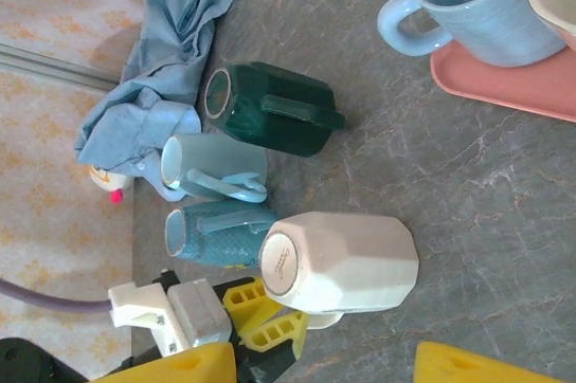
Suppose the image is cut down the middle and the two halves trade places. Would the part of the pink plastic tray at column 549, row 88 then sit in the left-hand half? Return JSON.
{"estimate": "yes"}
If this image were projected onto a see-through screen, is the pink plastic tray at column 549, row 88 on the right or left for viewers behind the screen? Return JSON.
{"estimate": "left"}
Suppose the teal mug at column 217, row 233 were carried across to the other side of the gripper. Would the gripper then be to the left of it, as the camera sees it? Return JSON.
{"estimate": "yes"}
